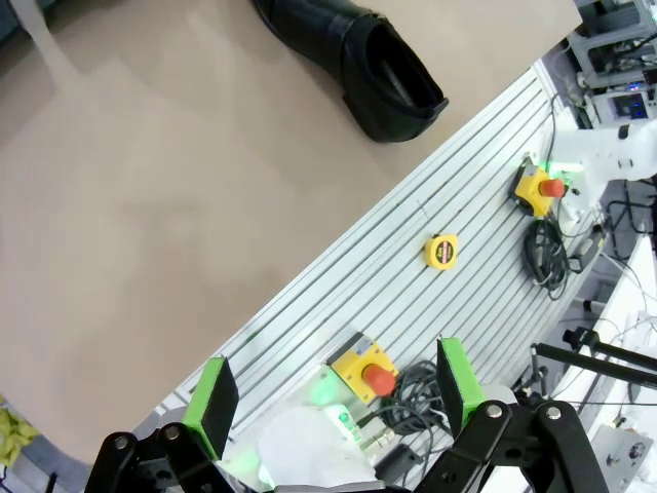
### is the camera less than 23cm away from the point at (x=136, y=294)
no

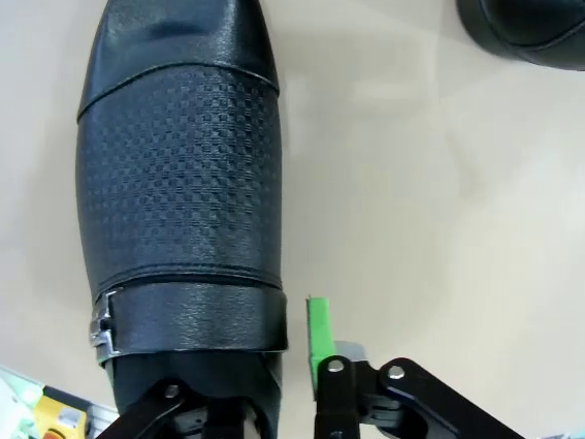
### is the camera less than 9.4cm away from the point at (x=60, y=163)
no

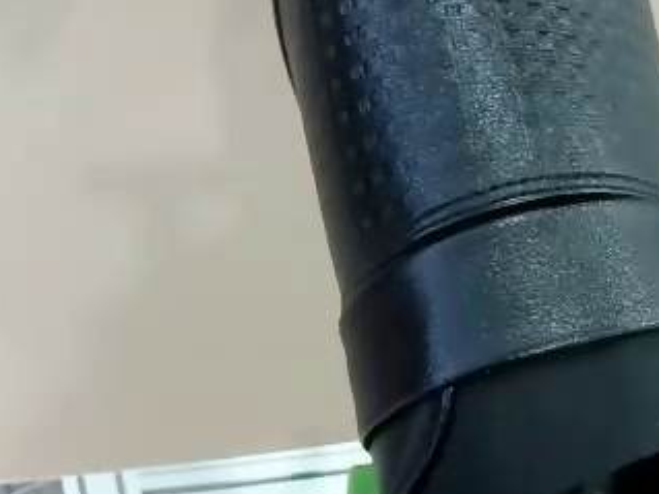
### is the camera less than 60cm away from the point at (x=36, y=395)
yes

